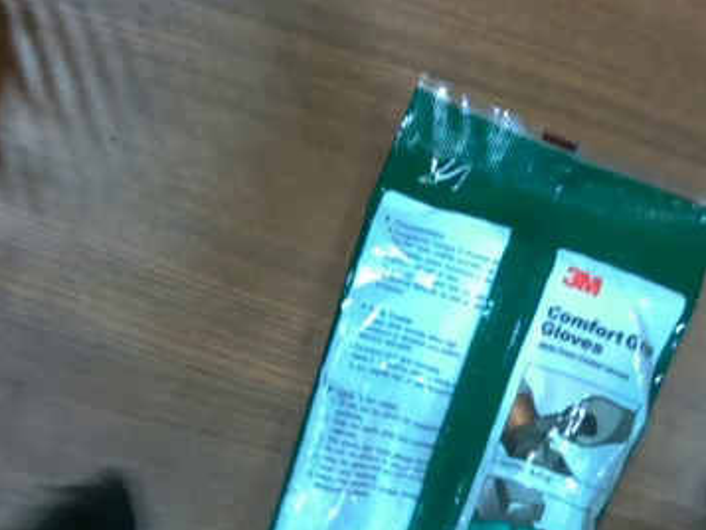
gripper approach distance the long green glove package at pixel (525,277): 15.3 cm.
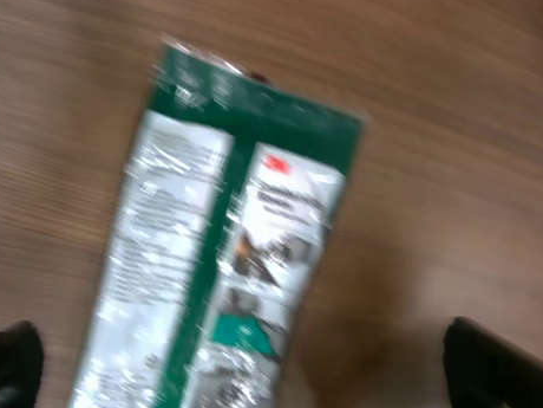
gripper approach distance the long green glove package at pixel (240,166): 15.7 cm.
